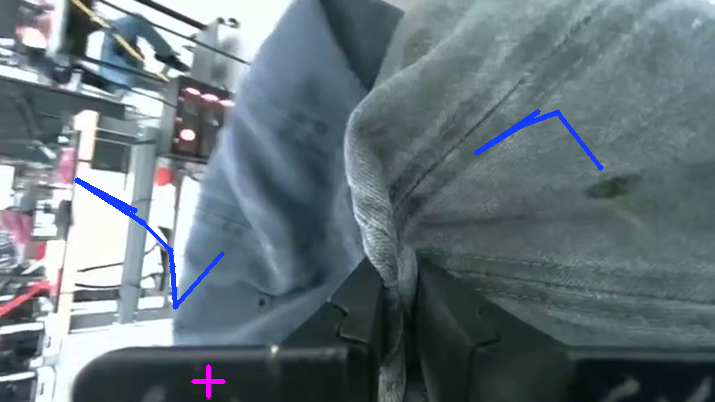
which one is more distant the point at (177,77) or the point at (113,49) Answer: point at (113,49)
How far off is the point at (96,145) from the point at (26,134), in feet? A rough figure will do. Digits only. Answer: 2
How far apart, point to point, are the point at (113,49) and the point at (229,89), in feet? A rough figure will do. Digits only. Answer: 3
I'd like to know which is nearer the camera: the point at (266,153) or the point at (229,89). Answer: point at (266,153)
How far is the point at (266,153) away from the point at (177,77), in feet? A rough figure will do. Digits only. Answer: 8
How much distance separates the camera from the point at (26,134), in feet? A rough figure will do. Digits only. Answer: 7
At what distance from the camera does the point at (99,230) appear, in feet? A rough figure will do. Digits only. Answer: 8
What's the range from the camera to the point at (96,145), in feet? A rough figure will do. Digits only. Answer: 7
